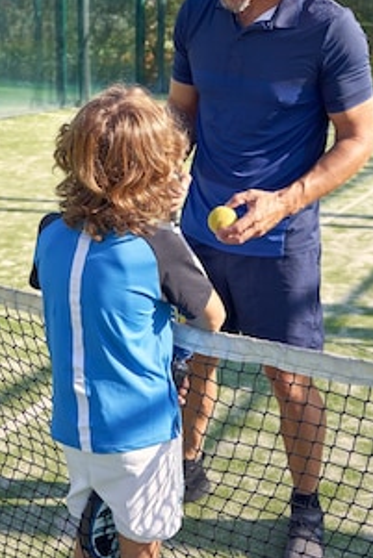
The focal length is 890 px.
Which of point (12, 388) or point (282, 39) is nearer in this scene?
point (282, 39)

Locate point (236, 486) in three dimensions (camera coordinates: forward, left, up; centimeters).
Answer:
(332, -19, -76)

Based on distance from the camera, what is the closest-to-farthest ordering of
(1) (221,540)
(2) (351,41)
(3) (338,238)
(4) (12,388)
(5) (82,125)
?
(5) (82,125), (2) (351,41), (1) (221,540), (4) (12,388), (3) (338,238)

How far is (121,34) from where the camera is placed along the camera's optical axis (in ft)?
46.6

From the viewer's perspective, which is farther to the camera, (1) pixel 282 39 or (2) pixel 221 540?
(2) pixel 221 540

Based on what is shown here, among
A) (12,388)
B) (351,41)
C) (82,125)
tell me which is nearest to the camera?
(82,125)

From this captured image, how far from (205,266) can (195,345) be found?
57 cm

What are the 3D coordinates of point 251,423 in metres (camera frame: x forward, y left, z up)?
(3.77, -0.28, -0.61)

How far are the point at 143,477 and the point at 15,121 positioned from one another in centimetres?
1055

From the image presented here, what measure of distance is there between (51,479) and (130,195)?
1826 millimetres

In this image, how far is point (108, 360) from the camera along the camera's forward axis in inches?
78.8

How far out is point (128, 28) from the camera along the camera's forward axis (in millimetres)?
14280

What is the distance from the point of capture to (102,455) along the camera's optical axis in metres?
2.06

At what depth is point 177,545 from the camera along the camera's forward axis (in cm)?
298

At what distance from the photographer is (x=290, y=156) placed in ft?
8.64

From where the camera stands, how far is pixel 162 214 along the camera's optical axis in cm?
199

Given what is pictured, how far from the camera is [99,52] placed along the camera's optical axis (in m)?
14.0

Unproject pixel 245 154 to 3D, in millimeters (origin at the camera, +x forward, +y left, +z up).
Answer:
(2641, -178, 372)

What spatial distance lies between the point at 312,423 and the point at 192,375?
1.49 ft

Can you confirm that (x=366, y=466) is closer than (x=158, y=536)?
No

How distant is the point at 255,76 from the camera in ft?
8.42

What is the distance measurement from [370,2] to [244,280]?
12.1 metres

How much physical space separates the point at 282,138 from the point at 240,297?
1.68ft
